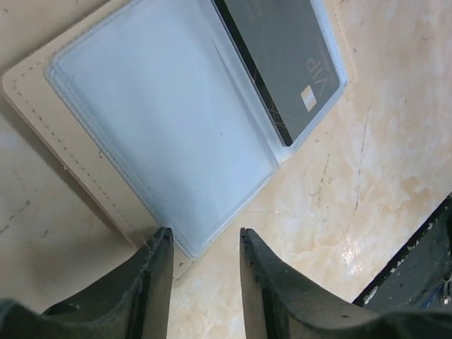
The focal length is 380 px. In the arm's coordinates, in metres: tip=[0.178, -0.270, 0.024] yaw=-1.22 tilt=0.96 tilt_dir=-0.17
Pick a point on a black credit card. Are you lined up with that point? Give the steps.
Black credit card: pixel (264, 7)
Where the gripper would land, going straight down: (191, 234)
Gap right in the image ~ 0.031 m
Gap up in the image ~ 0.097 m
Image right, in the arm's axes = (cos(yaw), sin(yaw)) = (cos(-1.22), sin(-1.22)) = (0.344, -0.939)
Image up, in the arm's axes = (-sin(yaw), cos(yaw)) = (0.939, 0.344)
Move = gap right * image right + gap up * image up = 0.031 * (0.344, -0.939) + 0.097 * (0.939, 0.344) = (0.102, 0.004) m
Target = tip + move = (0.178, -0.270) + (0.102, 0.004) = (0.280, -0.266) m
Distance to move = sqrt(0.102**2 + 0.004**2) = 0.102 m
Lined up (within 0.02 m)? 0.102 >= 0.02, so no
